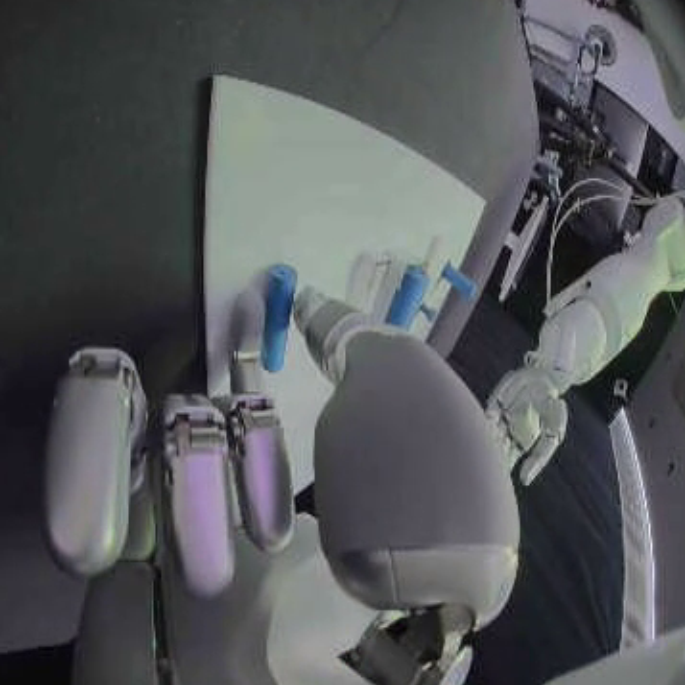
### How far is the small blue peg at (279, 317) from me, looking through this camera? Report lengths in mm. Leave out the unit.
126

### If I'm looking through this camera, how far away is the surface at (212, 110)? Report lengths in mm. Leave out the unit.
68

### Less than 280 millimetres between the lens and the surface at (281, 229)? True or false?
true

### Between the surface at (457, 279) and the surface at (219, 233), which is at greater depth?
surface at (457, 279)

### What's the depth of the surface at (212, 367) in this frame? Report lengths in mm. Leave out the unit.
121

### From where this photo was taken, how far away is the surface at (415, 273)? Report lengths in mm. Leave out the unit.
203

### How far is the surface at (457, 279) to the small blue peg at (279, 317)? Report lengths in mm. Leave out the unit.
245

